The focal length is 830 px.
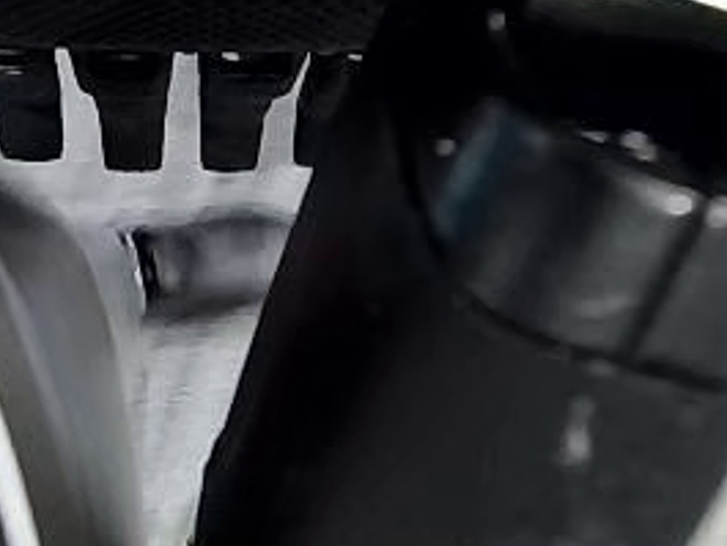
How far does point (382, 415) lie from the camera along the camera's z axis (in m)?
0.062

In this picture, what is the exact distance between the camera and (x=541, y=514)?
0.196ft

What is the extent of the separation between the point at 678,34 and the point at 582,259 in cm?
1.7

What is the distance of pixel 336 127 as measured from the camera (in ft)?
0.220

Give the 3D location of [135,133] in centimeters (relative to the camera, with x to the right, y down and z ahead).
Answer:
(-4.2, -2.6, 14.7)

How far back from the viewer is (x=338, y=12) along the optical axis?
0.077m

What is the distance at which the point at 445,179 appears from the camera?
5.6 cm

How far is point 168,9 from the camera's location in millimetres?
79

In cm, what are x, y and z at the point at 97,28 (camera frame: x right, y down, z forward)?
(-2.8, -2.6, 8.5)

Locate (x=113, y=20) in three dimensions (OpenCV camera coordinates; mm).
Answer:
(-25, -26, 82)

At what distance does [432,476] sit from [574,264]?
1.9cm

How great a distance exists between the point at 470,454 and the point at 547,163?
0.067 ft

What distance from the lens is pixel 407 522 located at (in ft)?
0.209

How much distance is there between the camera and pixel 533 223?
5.4 cm

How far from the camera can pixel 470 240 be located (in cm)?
5.6
